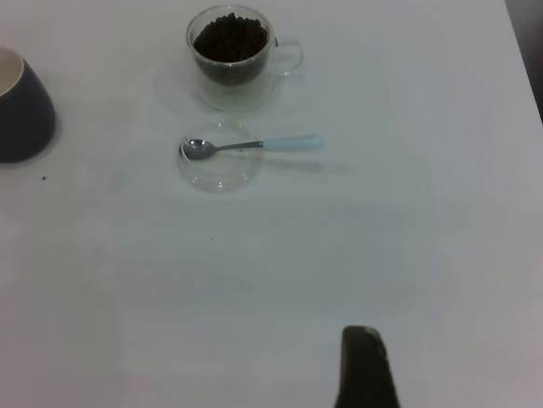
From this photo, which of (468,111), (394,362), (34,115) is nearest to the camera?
(394,362)

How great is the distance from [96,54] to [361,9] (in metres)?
0.32

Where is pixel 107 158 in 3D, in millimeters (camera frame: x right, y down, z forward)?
(-169, -46, 582)

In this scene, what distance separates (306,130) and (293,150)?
3.0 cm

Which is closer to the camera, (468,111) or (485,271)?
(485,271)

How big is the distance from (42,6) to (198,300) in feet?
1.48

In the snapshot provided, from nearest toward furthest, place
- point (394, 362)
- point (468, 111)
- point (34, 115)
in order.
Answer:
point (394, 362) < point (34, 115) < point (468, 111)

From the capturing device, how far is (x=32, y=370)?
0.47m

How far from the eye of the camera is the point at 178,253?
1.713 ft

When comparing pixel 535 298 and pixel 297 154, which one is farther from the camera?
pixel 297 154

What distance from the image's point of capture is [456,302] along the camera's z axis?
0.49 m

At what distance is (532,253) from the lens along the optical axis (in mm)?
518

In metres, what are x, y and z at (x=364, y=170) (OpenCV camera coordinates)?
(0.094, -0.033, 0.570)

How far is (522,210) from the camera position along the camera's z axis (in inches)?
21.37

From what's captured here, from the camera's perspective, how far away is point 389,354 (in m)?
0.47

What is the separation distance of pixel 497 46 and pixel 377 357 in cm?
64.0

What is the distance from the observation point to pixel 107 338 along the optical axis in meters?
0.48

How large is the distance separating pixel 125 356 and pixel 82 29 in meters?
0.41

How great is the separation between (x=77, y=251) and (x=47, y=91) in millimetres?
212

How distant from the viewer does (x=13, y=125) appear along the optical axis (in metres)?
0.53

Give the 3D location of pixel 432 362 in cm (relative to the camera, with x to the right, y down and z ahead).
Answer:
(13.1, 13.0, 46.5)

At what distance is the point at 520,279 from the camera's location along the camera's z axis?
50.4 cm

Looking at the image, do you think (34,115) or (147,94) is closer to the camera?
(34,115)
